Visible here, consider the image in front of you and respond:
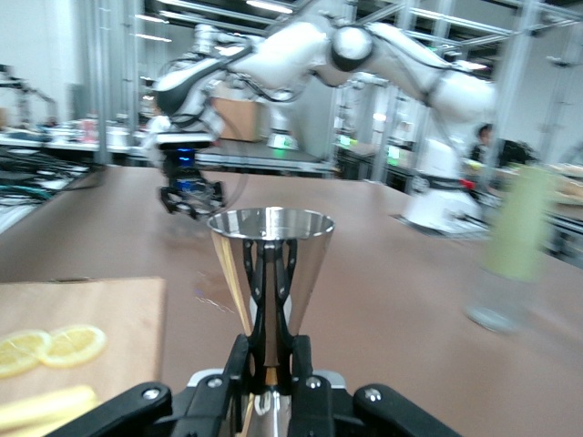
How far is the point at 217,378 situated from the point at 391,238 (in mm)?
804

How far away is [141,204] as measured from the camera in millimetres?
944

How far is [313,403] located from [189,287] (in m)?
0.465

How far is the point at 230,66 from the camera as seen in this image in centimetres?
78.5

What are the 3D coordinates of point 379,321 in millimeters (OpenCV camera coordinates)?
(119, 141, 498)

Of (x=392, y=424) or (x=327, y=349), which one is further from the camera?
(x=327, y=349)

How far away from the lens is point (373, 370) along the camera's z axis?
39.8 centimetres

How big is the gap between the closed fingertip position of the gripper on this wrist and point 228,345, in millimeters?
272

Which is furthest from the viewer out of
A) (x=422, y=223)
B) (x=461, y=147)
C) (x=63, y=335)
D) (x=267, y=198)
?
(x=267, y=198)

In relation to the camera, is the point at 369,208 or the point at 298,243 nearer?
the point at 298,243

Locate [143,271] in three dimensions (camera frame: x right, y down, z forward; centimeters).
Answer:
(-24.5, 8.0, 56.8)

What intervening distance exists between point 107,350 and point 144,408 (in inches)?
11.92

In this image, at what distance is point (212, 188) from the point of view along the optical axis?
2.565 feet

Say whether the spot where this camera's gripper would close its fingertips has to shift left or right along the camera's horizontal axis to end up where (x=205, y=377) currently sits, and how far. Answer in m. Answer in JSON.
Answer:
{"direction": "left", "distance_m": 0.020}

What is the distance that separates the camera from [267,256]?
0.368 feet

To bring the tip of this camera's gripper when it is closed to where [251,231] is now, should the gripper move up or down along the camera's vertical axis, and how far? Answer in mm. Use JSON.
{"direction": "up", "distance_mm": 58}

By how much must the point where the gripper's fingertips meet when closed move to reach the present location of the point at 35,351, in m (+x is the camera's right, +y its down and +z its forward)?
(-0.238, 0.062, 0.172)

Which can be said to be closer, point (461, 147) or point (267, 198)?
point (461, 147)

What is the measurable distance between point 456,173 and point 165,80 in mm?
750

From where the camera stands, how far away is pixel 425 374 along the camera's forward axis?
401 mm

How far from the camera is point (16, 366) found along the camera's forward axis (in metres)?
0.316

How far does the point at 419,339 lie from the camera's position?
46.8 centimetres

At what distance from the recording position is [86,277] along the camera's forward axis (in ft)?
1.735

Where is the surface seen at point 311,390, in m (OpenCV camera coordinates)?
(0.005, 0.054, 0.113)

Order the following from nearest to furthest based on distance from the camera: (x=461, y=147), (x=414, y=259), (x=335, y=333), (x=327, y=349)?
(x=327, y=349) < (x=335, y=333) < (x=414, y=259) < (x=461, y=147)

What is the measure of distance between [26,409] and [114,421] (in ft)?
0.845

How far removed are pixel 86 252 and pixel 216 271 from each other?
0.771ft
